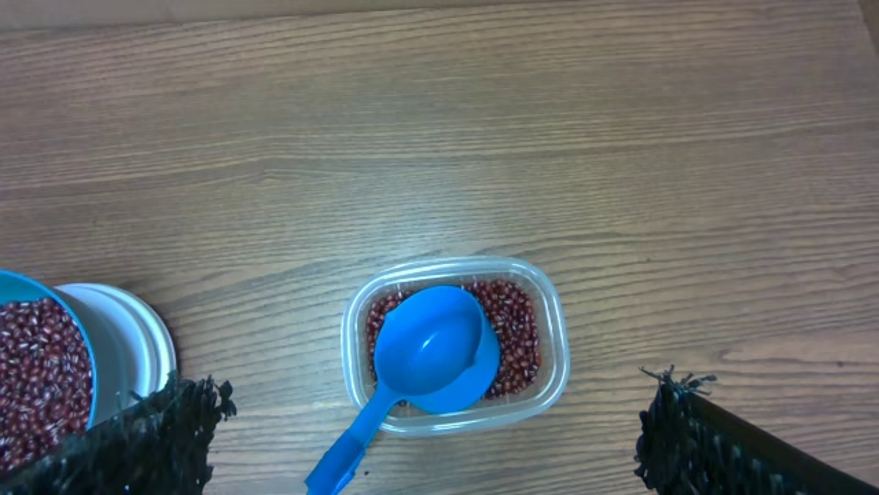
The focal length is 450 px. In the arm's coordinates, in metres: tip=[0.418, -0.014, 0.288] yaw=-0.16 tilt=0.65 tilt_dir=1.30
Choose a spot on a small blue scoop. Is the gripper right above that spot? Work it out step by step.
Small blue scoop: at (437, 349)
Where the gripper would land: (413, 365)
Gap right in the image ≈ 0.016 m
Gap up in the image ≈ 0.010 m
Image right, in the arm's axes = (cos(yaw), sin(yaw)) = (cos(-0.16), sin(-0.16)) = (0.987, -0.159)
Image up, in the arm's axes = (-sin(yaw), cos(yaw)) = (0.159, 0.987)
Move = gap right × image right + gap up × image up = 0.016 × (0.987, -0.159) + 0.010 × (0.159, 0.987) = (0.017, 0.007) m
Goal = tip + move = (0.418, -0.014) + (0.017, 0.007) = (0.435, -0.007) m
Length of the move = √(0.017² + 0.007²) = 0.018 m
Lined up (within 0.02 m)? 0.018 < 0.02, so yes
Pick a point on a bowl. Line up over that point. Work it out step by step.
Bowl: at (416, 275)
Where the gripper would land: (413, 365)
Gap right in the image ≈ 0.003 m
Gap up in the image ≈ 0.061 m
Image right, in the arm's axes = (cos(yaw), sin(yaw)) = (cos(-0.16), sin(-0.16)) = (0.987, -0.159)
Image up, in the arm's axes = (-sin(yaw), cos(yaw)) = (0.159, 0.987)
Move = gap right × image right + gap up × image up = 0.003 × (0.987, -0.159) + 0.061 × (0.159, 0.987) = (0.013, 0.060) m
Goal = tip + move = (0.418, -0.014) + (0.013, 0.060) = (0.431, 0.046) m
Length of the move = √(0.013² + 0.060²) = 0.061 m
Already lined up (within 0.02 m)? 0.061 ≥ 0.02, so no
